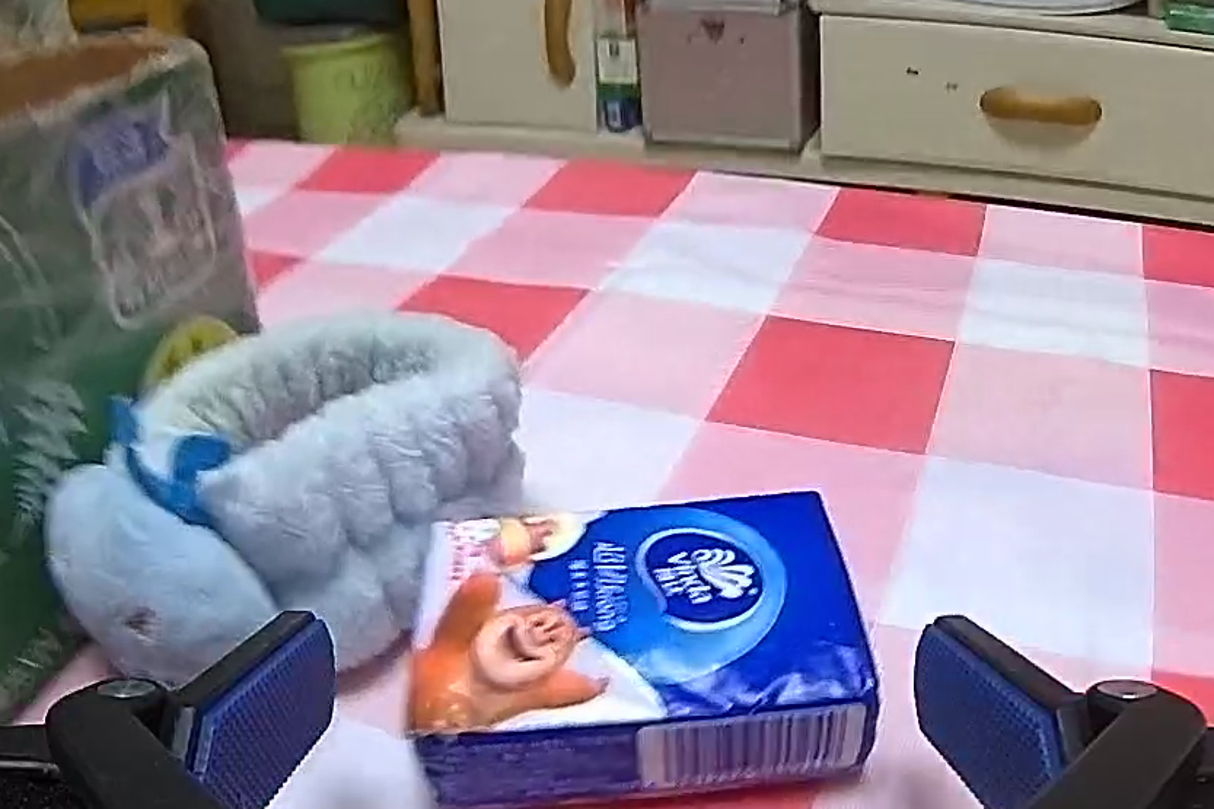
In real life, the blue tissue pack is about 3 inches long.
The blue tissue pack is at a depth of 6 inches.
